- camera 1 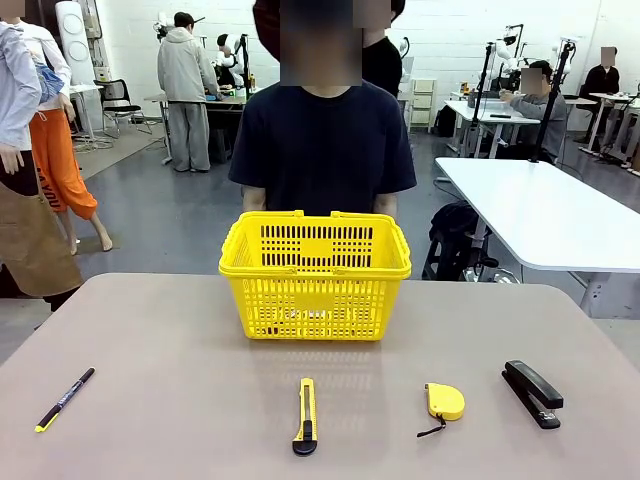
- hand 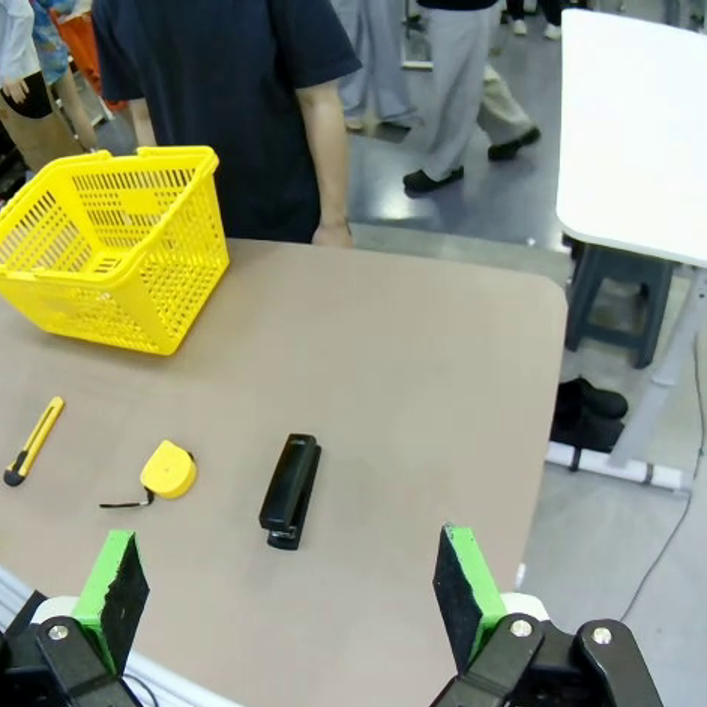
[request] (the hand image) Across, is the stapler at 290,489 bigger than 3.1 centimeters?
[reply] Yes.
